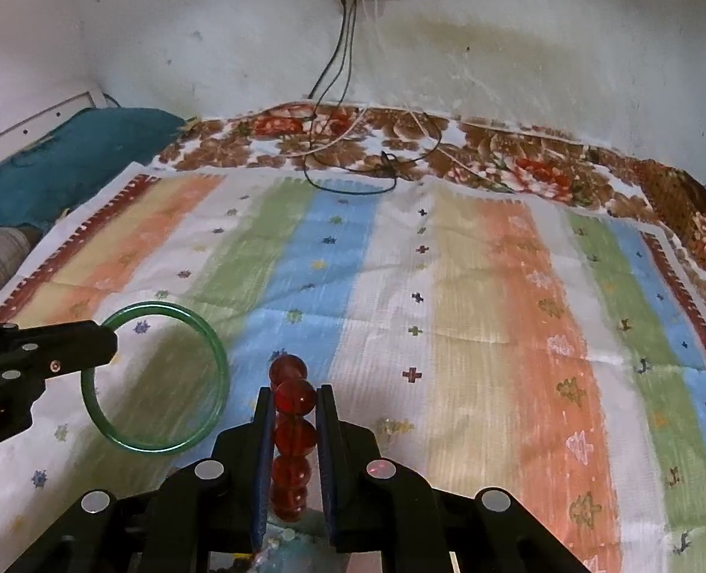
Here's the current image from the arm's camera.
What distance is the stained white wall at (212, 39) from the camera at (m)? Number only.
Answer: 0.860
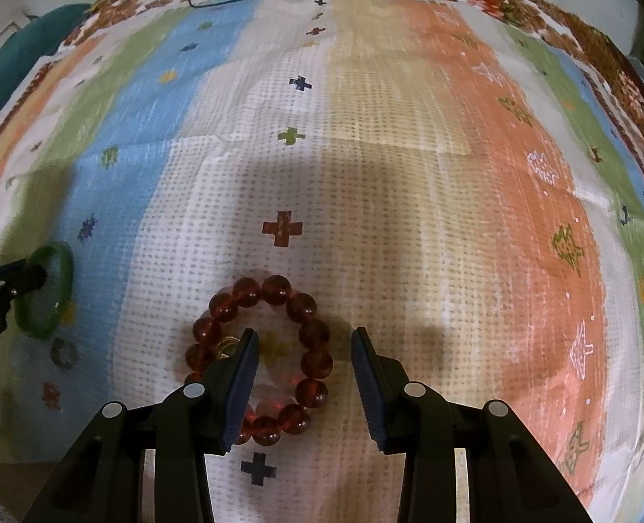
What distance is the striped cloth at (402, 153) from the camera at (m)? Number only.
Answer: 0.155
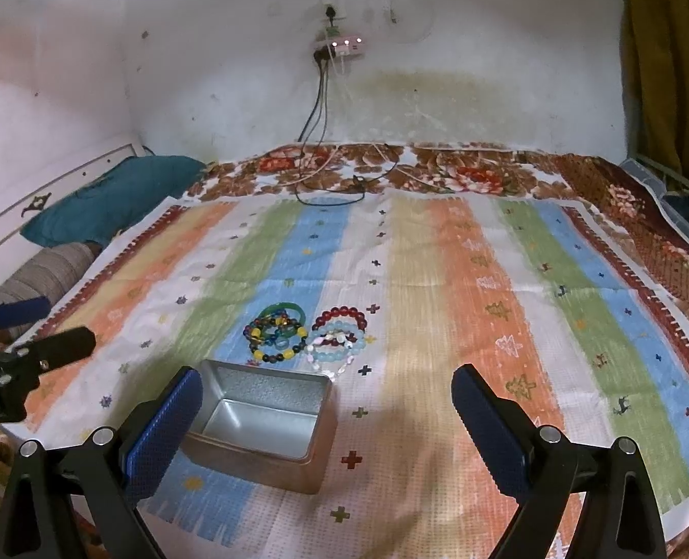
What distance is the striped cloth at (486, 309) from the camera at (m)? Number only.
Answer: 0.428
